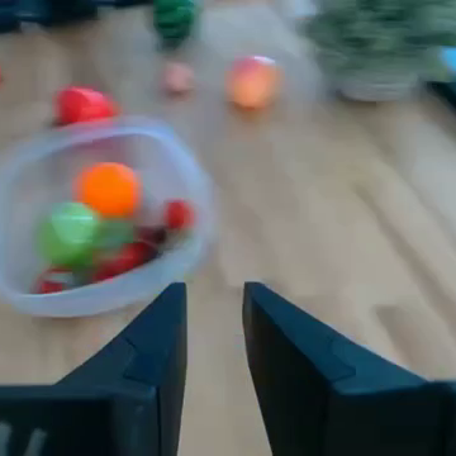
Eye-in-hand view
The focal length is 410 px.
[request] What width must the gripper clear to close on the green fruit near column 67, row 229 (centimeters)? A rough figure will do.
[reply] Probably around 4 cm.
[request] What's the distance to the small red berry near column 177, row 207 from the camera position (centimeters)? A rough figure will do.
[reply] Estimated at 34 cm.
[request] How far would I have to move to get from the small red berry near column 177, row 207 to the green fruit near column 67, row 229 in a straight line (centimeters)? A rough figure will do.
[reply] Somewhere around 9 cm.
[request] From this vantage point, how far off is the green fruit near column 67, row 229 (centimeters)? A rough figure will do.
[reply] I'd estimate 30 cm.
